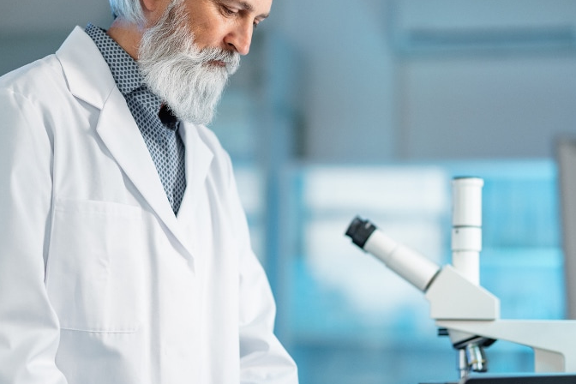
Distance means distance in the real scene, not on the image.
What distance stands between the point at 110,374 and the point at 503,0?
3.75 metres

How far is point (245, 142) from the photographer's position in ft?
15.0

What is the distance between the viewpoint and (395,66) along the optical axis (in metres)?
5.04

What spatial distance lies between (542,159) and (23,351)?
3.63m

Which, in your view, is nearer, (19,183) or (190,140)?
(19,183)

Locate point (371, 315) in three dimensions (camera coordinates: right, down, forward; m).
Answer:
(0.35, 0.51, 4.62)

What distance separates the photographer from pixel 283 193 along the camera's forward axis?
4.64 m

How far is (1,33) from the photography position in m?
4.78

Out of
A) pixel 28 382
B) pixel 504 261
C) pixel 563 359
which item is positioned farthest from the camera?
pixel 504 261

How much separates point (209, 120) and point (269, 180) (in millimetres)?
2894

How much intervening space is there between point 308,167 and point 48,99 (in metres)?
3.27

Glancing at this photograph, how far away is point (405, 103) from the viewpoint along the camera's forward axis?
5.02 metres

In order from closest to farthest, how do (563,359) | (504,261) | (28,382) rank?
(28,382) → (563,359) → (504,261)

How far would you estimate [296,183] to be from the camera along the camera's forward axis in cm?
471

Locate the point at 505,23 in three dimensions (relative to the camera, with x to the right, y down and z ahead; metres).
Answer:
(0.93, -0.72, 4.80)

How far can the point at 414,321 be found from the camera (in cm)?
462

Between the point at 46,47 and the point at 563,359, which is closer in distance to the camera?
the point at 563,359

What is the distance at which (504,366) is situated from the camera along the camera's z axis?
15.1 feet

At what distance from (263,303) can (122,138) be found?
1.32ft

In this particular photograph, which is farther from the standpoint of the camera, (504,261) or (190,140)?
(504,261)

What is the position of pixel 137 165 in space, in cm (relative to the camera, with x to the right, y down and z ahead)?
(-20, -3, 147)

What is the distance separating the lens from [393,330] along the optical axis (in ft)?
15.1

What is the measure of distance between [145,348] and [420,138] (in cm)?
368
